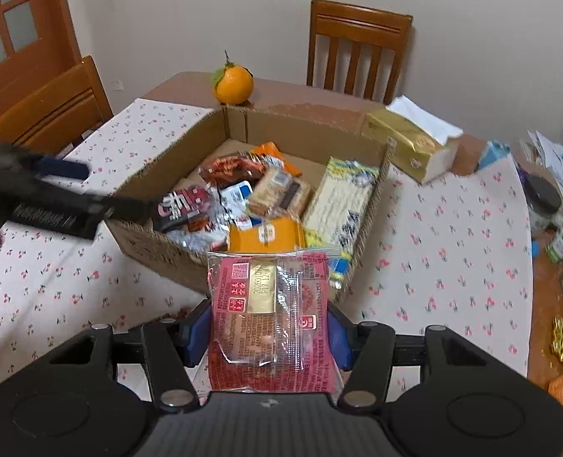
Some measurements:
Prompt: Is it the point at (x=230, y=57) or the point at (x=272, y=95) that's farther from the camera?
Response: point at (x=230, y=57)

Prompt: Is it the point at (x=432, y=180) or the point at (x=361, y=224) that's farther from the camera?
Response: point at (x=432, y=180)

Prompt: Is it the point at (x=269, y=326) or the point at (x=230, y=111) that's farther from the camera?
Response: point at (x=230, y=111)

